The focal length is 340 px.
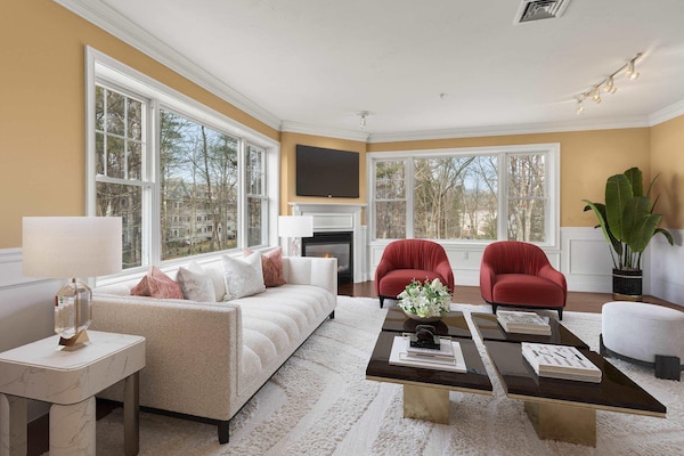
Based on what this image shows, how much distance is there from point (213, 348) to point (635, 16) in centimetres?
368

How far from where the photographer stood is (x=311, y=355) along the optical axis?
2849 millimetres

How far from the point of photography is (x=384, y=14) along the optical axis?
8.18 feet

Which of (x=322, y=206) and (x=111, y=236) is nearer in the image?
(x=111, y=236)

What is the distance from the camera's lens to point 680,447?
5.92ft

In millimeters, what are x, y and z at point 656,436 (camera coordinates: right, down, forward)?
(1714, 1137, 1892)

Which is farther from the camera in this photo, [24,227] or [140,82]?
[140,82]

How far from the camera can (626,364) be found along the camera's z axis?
276 centimetres

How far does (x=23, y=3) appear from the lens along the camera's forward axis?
1.89 metres

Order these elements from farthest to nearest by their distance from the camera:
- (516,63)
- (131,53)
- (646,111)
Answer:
(646,111)
(516,63)
(131,53)

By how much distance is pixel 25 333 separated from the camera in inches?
75.0

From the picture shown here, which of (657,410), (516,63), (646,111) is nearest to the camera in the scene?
(657,410)

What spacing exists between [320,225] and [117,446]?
415cm

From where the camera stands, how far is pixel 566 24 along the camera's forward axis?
2.64 meters

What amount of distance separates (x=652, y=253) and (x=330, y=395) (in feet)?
18.3

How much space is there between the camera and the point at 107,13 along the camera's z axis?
2358mm

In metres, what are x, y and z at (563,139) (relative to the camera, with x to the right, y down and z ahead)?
(3.52, -1.40, 5.44)

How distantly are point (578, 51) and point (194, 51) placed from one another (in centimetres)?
349

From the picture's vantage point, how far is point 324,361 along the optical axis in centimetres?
273

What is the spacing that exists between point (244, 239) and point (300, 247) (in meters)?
0.91

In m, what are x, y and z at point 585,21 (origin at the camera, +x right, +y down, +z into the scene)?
(1.85, -1.57, 2.60)

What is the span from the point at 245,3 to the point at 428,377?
105 inches

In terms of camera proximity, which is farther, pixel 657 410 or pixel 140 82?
pixel 140 82
